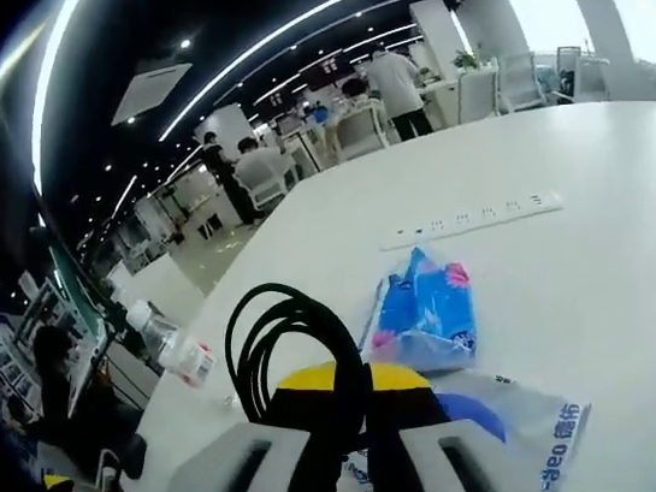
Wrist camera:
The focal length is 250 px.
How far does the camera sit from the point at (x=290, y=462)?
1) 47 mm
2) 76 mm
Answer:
1
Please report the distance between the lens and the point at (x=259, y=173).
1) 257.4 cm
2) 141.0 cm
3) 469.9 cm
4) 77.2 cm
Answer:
1
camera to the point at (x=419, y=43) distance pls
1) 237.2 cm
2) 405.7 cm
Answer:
2
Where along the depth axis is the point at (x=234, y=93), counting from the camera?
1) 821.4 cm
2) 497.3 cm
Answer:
2
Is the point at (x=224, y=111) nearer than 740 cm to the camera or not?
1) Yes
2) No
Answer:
1
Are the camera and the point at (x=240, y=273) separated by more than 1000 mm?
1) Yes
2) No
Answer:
2
